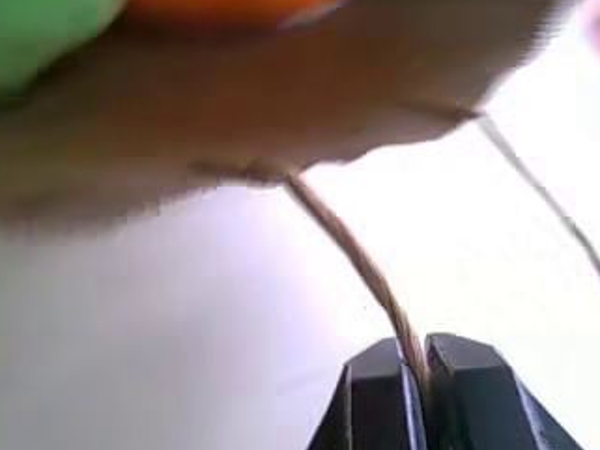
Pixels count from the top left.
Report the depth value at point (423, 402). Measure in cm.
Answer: Around 7.9 cm.
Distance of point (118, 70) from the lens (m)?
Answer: Around 0.109 m.
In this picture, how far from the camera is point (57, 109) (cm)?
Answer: Around 10.8 cm.
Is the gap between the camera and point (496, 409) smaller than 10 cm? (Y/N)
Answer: Y.
